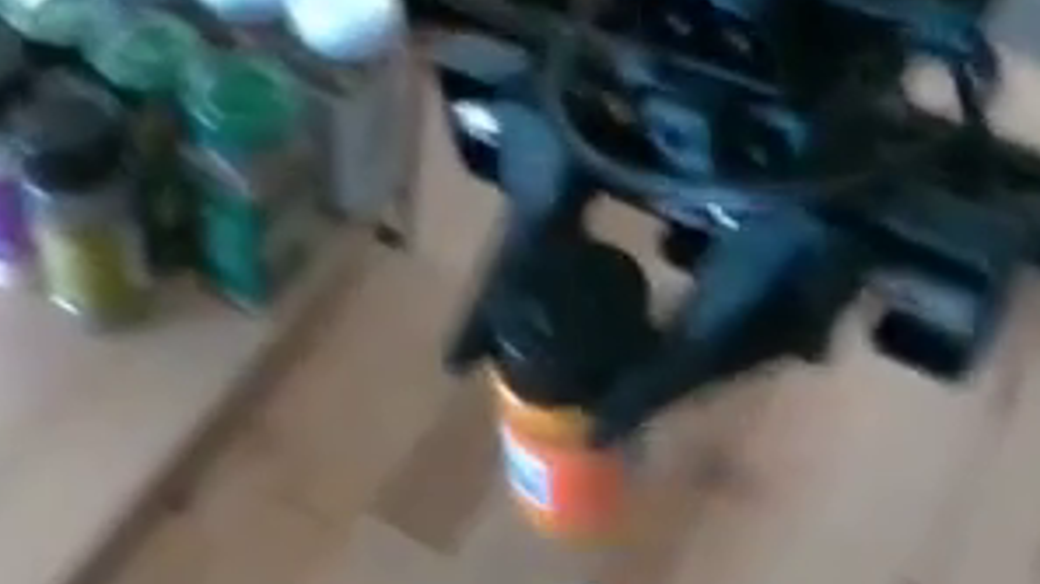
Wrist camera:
If the black lid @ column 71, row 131 is the target, which direction of camera turn would correct the aim, right or left?
a. left
b. right
a. left
With the camera turning rightward, would whatever is at the centre of the current view leave the shot later or earlier than the black lid?
a. earlier
b. later
b. later
